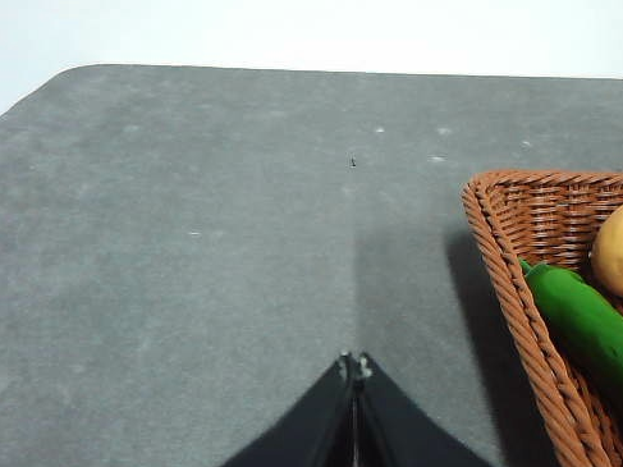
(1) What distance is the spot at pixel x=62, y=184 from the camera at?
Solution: 0.47 meters
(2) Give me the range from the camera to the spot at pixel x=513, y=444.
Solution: 0.25 meters
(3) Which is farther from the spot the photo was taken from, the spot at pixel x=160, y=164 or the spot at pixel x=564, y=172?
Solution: The spot at pixel x=160, y=164
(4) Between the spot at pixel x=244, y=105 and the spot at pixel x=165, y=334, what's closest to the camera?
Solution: The spot at pixel x=165, y=334
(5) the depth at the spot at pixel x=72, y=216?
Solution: 0.43 meters
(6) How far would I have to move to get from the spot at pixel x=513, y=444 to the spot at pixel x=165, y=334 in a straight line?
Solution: 0.19 meters
